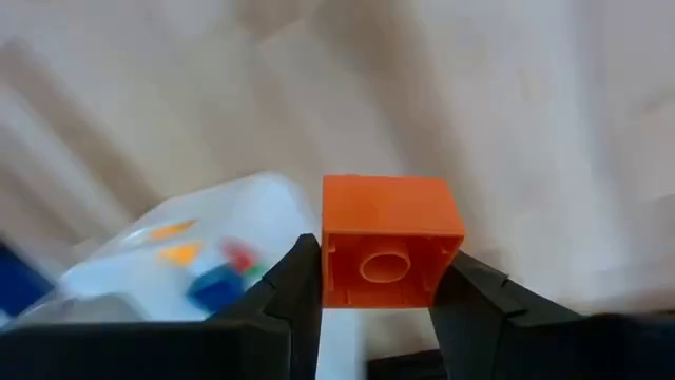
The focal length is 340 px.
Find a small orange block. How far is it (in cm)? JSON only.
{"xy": [392, 228], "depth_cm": 7.7}
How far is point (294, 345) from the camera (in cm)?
6.4
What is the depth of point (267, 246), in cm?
18.3
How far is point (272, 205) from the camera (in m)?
0.213
